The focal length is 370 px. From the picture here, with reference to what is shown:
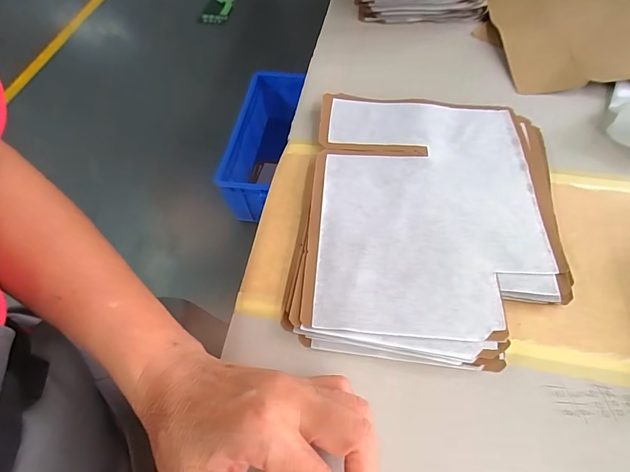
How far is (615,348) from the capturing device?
10.24 inches

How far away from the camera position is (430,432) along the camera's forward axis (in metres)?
0.238

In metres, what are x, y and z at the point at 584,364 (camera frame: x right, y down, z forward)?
(0.184, 0.088, 0.256)

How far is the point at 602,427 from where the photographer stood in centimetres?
23.5

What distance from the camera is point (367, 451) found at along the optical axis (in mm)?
185

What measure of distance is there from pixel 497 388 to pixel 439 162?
19.2 centimetres

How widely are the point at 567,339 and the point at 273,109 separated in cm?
128.6

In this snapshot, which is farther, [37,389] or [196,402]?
[37,389]

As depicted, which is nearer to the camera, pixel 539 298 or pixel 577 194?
pixel 539 298

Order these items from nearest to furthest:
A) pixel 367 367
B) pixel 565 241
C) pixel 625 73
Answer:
1. pixel 367 367
2. pixel 565 241
3. pixel 625 73

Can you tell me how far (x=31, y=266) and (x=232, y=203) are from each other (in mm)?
900

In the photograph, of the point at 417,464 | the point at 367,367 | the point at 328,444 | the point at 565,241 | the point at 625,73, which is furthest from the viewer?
the point at 625,73

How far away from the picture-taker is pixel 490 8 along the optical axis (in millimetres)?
466

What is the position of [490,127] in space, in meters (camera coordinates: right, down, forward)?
(0.170, -0.105, 0.362)

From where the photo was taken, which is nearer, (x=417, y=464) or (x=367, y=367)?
(x=417, y=464)

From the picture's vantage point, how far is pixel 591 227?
314 mm

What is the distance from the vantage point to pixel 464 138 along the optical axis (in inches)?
13.90

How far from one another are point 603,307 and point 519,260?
0.220 feet

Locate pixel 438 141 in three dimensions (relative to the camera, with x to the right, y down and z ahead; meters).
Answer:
(0.116, -0.089, 0.353)

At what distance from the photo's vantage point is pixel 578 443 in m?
0.231

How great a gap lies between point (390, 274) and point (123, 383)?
18.8 cm

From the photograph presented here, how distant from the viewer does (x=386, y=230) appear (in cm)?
30.2

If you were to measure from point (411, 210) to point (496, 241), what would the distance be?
6.9 cm
